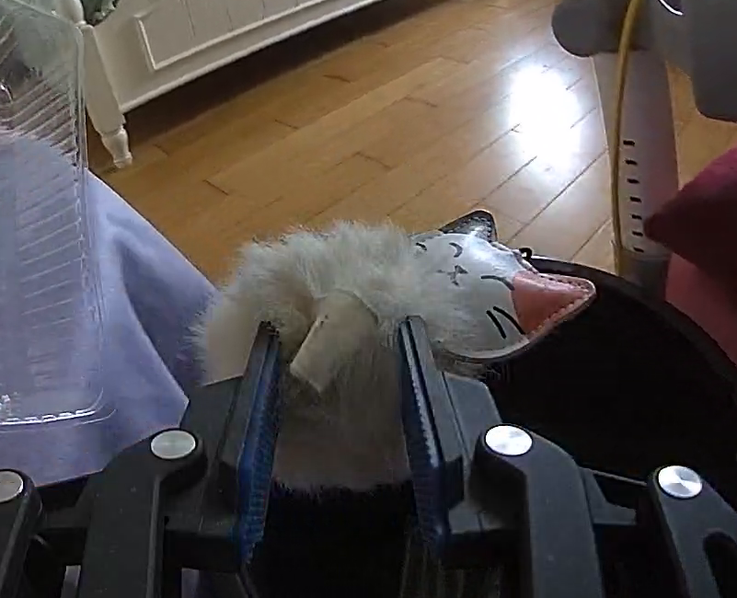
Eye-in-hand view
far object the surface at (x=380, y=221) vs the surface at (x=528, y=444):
The surface at (x=380, y=221)
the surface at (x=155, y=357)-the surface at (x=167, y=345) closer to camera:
The surface at (x=155, y=357)
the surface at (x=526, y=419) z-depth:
35 centimeters
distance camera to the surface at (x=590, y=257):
92 centimeters
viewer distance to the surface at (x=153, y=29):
137 centimeters
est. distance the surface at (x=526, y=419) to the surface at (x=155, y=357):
23 centimeters
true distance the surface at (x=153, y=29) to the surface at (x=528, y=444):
162 centimeters
